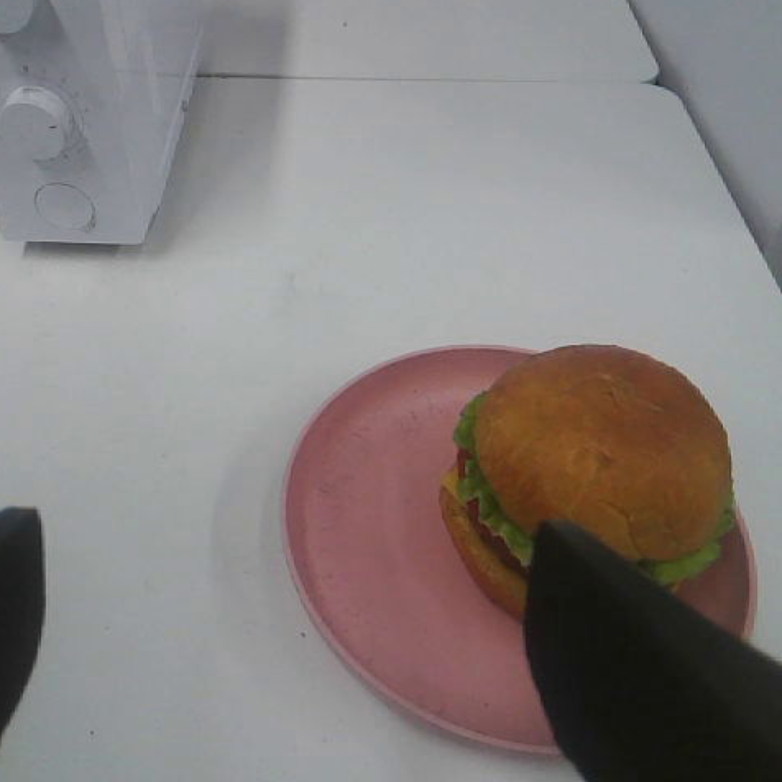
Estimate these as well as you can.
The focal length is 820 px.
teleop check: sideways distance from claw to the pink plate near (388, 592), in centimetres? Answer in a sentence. The TCP must translate sideways to align with the pink plate, by 3.9 cm right.
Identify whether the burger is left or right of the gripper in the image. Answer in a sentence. The side of the gripper that the burger is on is the right.
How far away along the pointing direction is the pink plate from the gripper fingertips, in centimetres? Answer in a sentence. The pink plate lies ahead of the gripper tips, along the gripper axis, by 20.2 cm.
